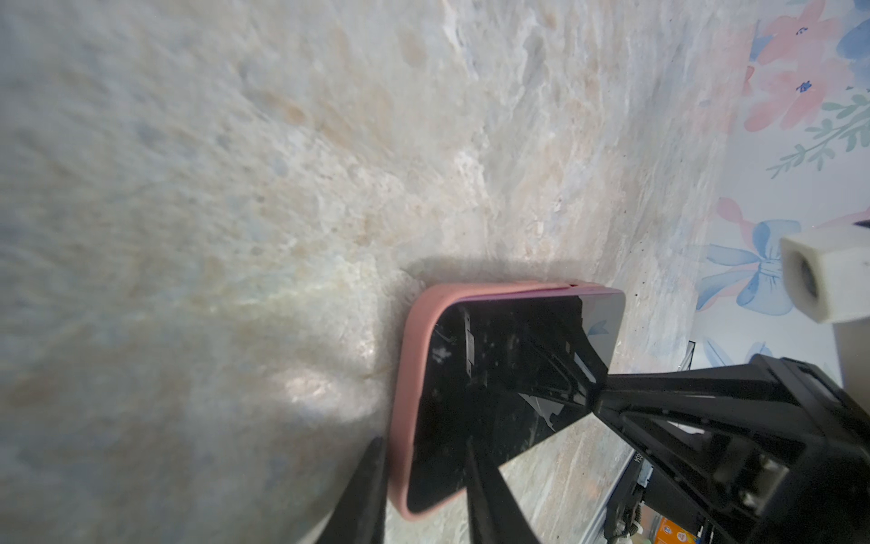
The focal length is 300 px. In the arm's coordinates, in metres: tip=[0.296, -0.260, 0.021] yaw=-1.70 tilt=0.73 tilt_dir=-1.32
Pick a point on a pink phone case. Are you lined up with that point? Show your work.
Pink phone case: pixel (442, 295)
Spot straight below the gripper: (424, 454)
Error right in the picture ~ 0.007 m
Error up in the picture ~ 0.046 m
Picture right, in the arm's axes = (cos(yaw), sin(yaw)) = (cos(-1.70), sin(-1.70)) = (-0.129, -0.992)
Picture up, in the arm's axes = (-sin(yaw), cos(yaw)) = (0.992, -0.129)
Move = error right * picture right + error up * picture up = 0.007 * (-0.129, -0.992) + 0.046 * (0.992, -0.129) = (0.045, -0.013) m
Target = tip + move = (0.296, -0.260) + (0.045, -0.013) = (0.341, -0.273) m
Distance to move = sqrt(0.045**2 + (-0.013)**2) = 0.047 m
Lined up (within 0.02 m)? 0.047 >= 0.02, so no
